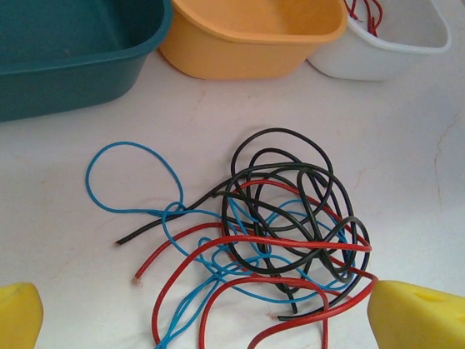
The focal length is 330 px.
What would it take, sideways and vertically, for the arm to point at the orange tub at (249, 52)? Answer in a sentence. Move 1.4 in to the right and 2.0 in up.
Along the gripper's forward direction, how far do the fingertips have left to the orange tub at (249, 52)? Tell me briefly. Estimated 7.4 in.
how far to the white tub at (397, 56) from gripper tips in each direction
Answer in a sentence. That's 7.3 in to the right, 1.7 in up and 10.2 in forward.
